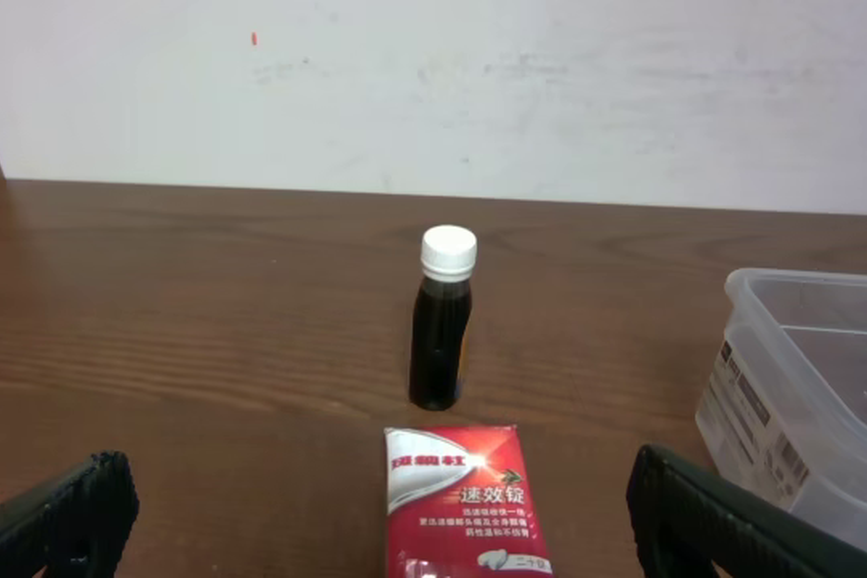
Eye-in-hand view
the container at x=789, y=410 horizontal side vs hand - Right
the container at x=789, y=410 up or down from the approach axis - Down
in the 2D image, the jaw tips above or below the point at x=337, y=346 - Below
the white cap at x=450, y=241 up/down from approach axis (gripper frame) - Down 1.1 inches
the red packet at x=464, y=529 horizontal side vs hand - Right
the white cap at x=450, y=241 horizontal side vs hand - Right
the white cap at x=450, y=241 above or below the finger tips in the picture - Above
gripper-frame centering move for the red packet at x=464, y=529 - Right 1.6 inches / down 4.7 inches
